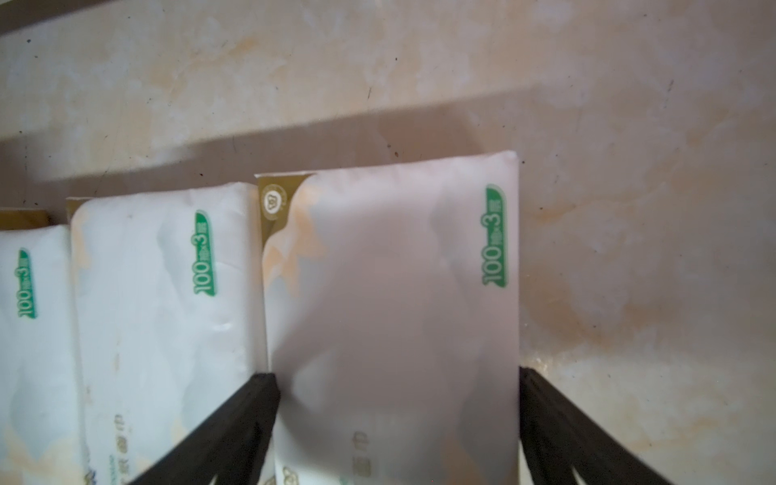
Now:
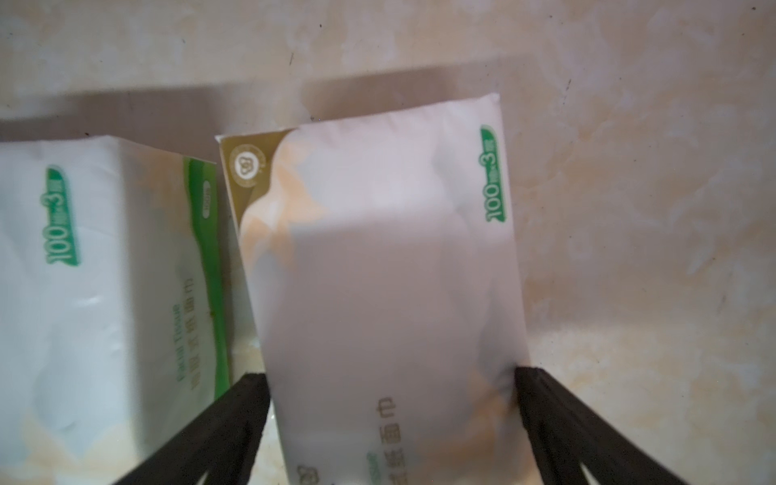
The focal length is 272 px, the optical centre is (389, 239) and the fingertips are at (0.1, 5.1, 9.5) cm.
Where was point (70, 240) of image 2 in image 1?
[211, 274]
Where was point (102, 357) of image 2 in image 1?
[231, 376]
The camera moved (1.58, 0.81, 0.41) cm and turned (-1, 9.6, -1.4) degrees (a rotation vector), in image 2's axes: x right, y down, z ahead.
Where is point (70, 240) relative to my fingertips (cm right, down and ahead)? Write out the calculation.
Match in image 1: (211, 274)
Lens distortion: small
With the camera's turn undone = (211, 274) rotated by (1, -9.6, 1.4) degrees = (137, 268)
Shift in x = 137 - 70 = 67 px
Pixels from centre = 137 - 389 = -252 px
Depth = (focal length · move right - pixels from centre · move ahead) / shift = (272 · 1.58 - (-252) · 0.41) / 67 = (429.76 - (-103.32)) / 67 = 533.08 / 67 = 8.0 cm
Right of the camera = (x - centre x) · depth / focal length = (70 - 389) · 8.0 / 272 = -9.4 cm
Down from the camera = (y - centre y) · depth / focal length = (240 - 239) · 8.0 / 272 = 0.0 cm
Offset = (right, down, depth) - fingertips = (-9.4, 0.0, 8.0) - (0.1, 5.1, 9.5) = (-9.5, -5.1, -1.5) cm
Is that point where the fingertips would close? no
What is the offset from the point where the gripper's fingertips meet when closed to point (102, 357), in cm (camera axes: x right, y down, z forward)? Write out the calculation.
Match in image 1: (231, 376)
Lens distortion: small
With the camera's turn undone = (231, 376) rotated by (1, -9.6, 1.4) degrees = (161, 382)
Shift in x = 161 - 102 = 59 px
Pixels from centre = 161 - 389 = -228 px
Depth = (focal length · move right - pixels from centre · move ahead) / shift = (272 · 1.58 - (-228) · 0.41) / 59 = (429.76 - (-93.48)) / 59 = 523.24 / 59 = 8.9 cm
Right of the camera ≈ -9.4 cm
Down from the camera ≈ 3.6 cm
Offset = (right, down, depth) - fingertips = (-9.4, 3.6, 8.9) - (0.1, 5.1, 9.5) = (-9.5, -1.5, -0.6) cm
Is that point where the fingertips would close? no
